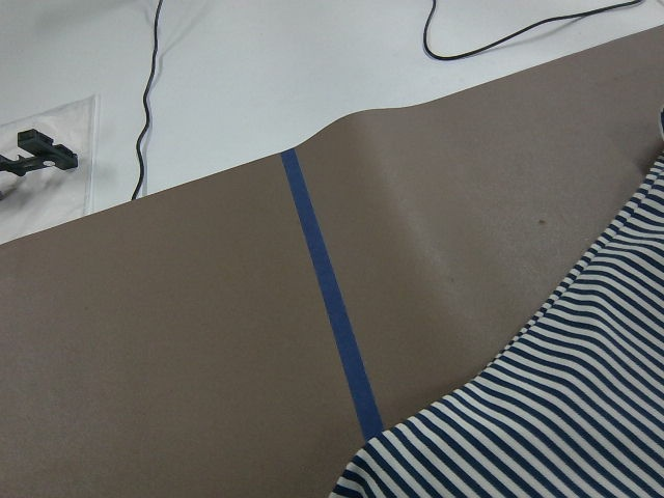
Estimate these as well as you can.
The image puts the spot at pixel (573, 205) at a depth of 26.6 cm.
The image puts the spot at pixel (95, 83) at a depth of 60.8 cm.
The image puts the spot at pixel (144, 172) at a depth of 50.4 cm.
